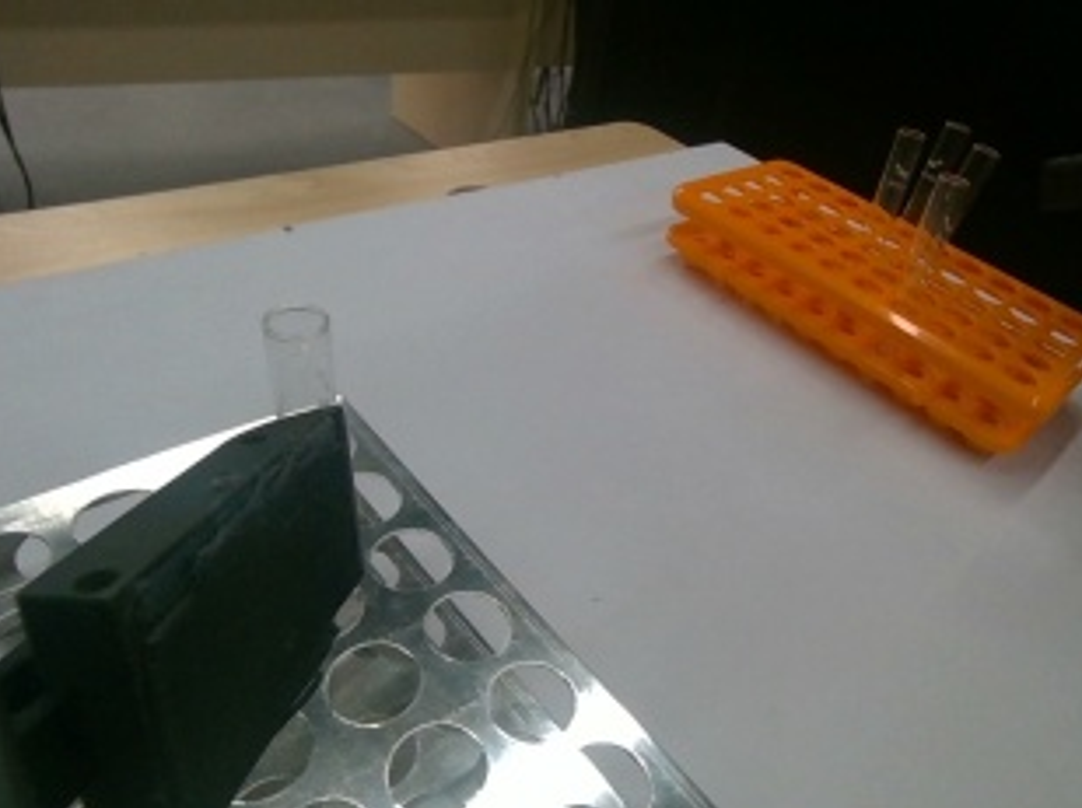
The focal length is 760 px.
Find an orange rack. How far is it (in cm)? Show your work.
Pixel: (978, 351)
Endpoints: (676, 189), (1063, 400)
Apparent size = √((1063 − 676)² + (400 − 189)²) = 441 px
True size ≈ 23.9 cm
Distance from the camera = focal length × true size / apparent size = 760 × 23.9 / 441 = 41.2 cm
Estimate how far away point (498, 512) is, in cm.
29.2
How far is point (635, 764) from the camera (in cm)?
15.5
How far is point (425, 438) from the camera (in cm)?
31.4
